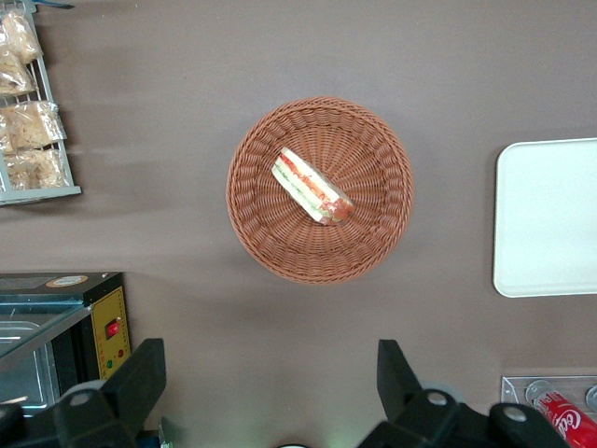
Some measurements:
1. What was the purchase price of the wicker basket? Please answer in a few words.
The photo cannot show this.
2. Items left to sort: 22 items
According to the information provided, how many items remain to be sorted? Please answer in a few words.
22 items
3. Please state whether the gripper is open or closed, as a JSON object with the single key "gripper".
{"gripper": "open"}
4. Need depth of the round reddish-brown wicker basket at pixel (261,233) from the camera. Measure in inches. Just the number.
24.2
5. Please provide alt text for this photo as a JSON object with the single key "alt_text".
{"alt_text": "Overhead view of a grey surface with a wrapped item in a round woven basket, a pale rectangular tray, bagged food on a rack and a red can, with black gripper fingers at the lower edge."}
